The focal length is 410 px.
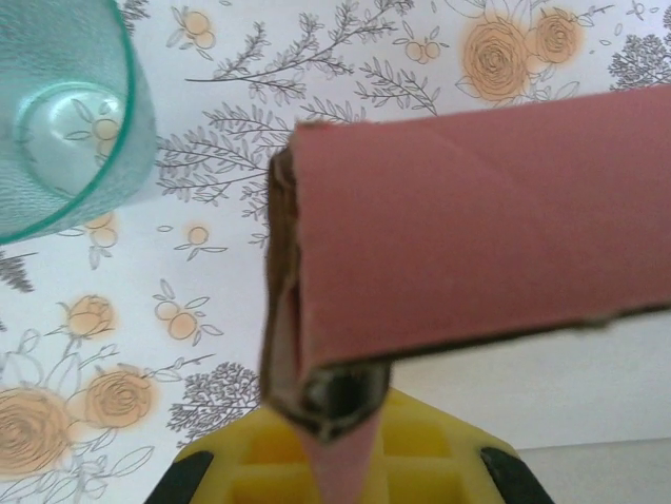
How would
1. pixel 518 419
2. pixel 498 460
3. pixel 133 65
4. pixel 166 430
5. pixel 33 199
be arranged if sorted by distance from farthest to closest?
pixel 518 419
pixel 166 430
pixel 33 199
pixel 133 65
pixel 498 460

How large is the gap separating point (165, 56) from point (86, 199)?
0.12 meters

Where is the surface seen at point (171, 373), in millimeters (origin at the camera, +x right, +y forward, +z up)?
(-76, 191, -57)

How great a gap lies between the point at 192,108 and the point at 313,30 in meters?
0.07

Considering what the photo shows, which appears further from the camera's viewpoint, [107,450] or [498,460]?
[107,450]

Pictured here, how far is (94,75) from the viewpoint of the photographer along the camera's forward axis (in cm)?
16.4

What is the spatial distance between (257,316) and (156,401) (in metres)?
0.06

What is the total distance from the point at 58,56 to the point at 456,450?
18.1 cm

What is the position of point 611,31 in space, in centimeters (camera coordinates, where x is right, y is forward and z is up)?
(16.2, 23.7, 13.0)

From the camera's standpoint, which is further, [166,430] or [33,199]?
[166,430]

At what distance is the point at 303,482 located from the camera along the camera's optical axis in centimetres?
5.8

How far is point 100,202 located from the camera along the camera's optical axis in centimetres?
10.6

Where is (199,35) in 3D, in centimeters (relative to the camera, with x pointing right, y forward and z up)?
(-6.1, 18.3, 9.7)

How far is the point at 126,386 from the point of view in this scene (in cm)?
18.6

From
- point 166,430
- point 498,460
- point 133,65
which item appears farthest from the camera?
point 166,430

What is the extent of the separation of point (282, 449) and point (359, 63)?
0.600ft

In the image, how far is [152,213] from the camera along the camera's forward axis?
0.18 metres

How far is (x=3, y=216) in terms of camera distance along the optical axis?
13.8 centimetres

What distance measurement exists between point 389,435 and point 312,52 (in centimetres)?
17.9

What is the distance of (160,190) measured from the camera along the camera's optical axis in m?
0.18

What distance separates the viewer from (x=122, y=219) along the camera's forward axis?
18.1 centimetres

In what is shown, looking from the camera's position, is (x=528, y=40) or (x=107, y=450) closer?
(x=107, y=450)

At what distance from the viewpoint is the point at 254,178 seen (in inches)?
7.61
